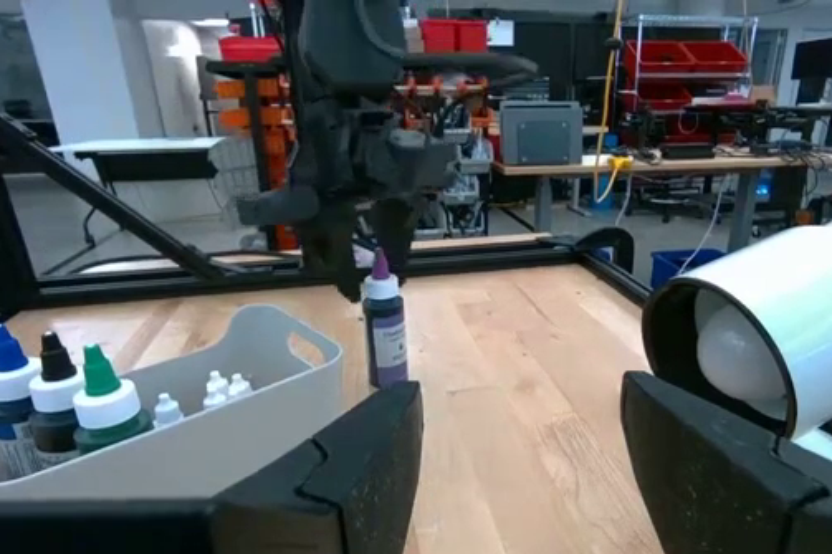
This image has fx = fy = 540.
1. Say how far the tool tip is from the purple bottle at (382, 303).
34.1 centimeters
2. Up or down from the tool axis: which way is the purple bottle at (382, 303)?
down
